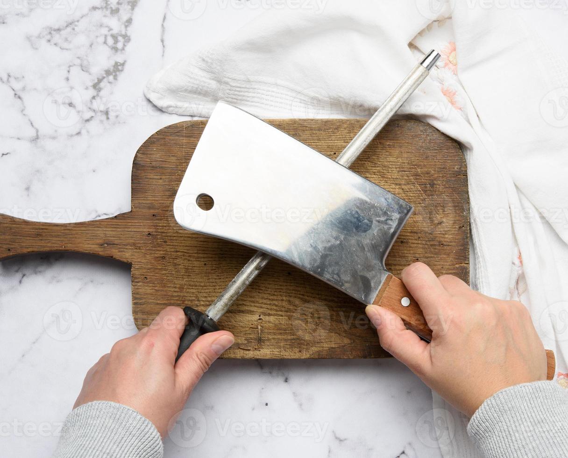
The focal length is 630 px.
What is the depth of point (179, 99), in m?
0.56
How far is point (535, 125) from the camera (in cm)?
52.0
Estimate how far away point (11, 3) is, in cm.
58.2
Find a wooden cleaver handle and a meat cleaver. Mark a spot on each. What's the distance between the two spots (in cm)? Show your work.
Wooden cleaver handle: at (417, 318), depth ≈ 47.1 cm
Meat cleaver: at (296, 213), depth ≈ 46.8 cm
Gap in the image plane ≈ 11.9 cm
Depth gap = 47.1 - 46.8 = 0.3 cm
Distance = sqrt(gap in the image plane^2 + depth gap^2) = sqrt(11.9^2 + 0.3^2) = 11.9 cm
